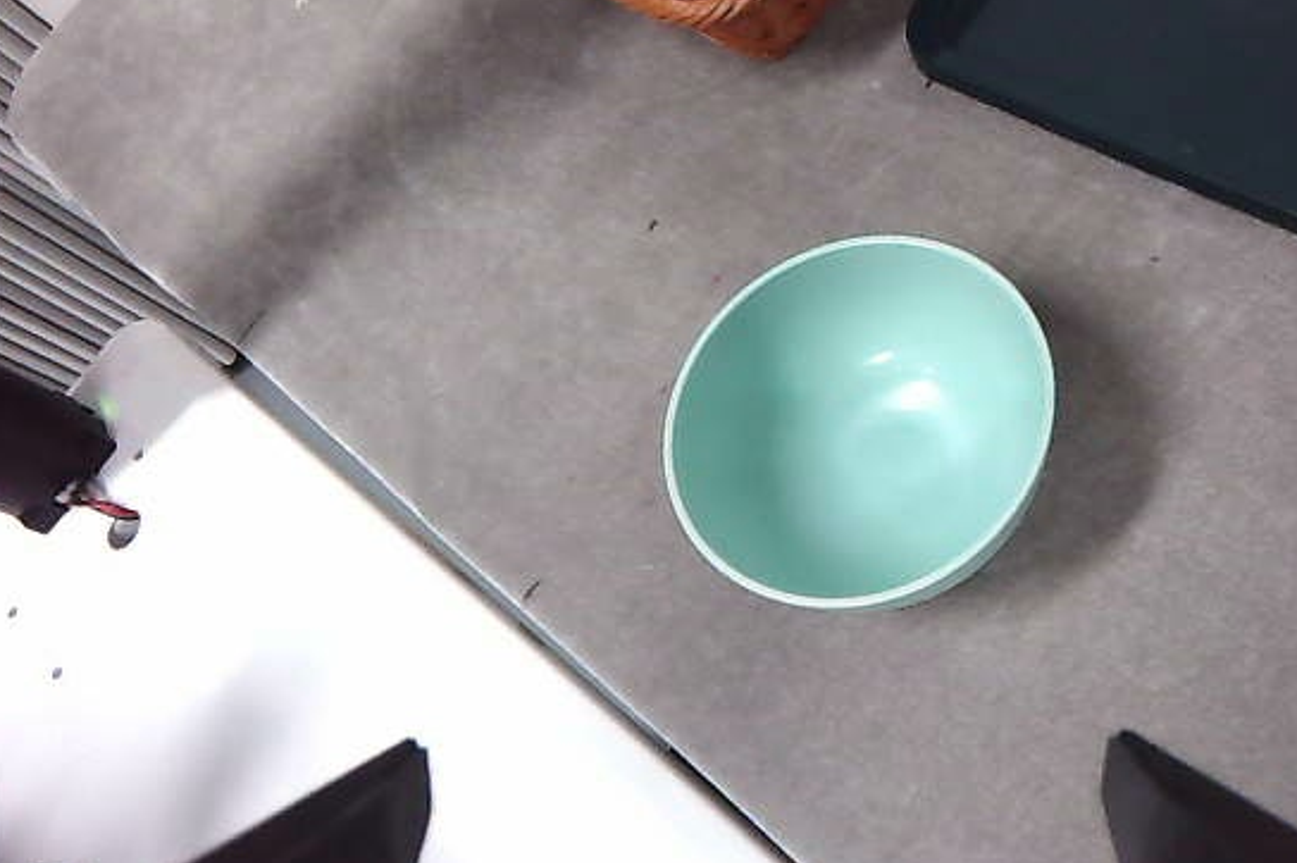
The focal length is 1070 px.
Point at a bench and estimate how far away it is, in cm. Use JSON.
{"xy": [1226, 590], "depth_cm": 31.5}
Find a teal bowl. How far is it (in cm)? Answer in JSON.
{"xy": [861, 420], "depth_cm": 37.0}
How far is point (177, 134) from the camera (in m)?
0.587
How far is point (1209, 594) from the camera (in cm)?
31.7
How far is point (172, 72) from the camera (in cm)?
60.7
